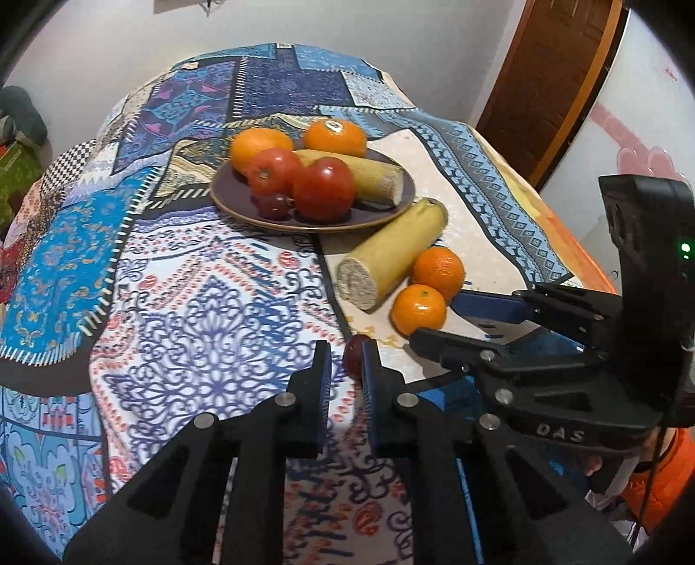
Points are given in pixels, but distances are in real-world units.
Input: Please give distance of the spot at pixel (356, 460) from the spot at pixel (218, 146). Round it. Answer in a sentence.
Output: The distance is about 35 cm.
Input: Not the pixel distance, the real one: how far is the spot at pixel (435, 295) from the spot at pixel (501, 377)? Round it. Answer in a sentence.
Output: I get 7 cm.
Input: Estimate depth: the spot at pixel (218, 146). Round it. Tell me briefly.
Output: Looks like 28 cm.
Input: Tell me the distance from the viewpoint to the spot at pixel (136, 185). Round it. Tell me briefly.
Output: Estimated at 22 cm.
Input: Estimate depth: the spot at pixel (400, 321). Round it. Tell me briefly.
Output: Estimated at 16 cm.
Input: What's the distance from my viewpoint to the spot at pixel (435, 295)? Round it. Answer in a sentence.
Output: I'd say 16 cm.
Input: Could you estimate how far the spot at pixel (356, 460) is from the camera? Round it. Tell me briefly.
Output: Close to 10 cm.
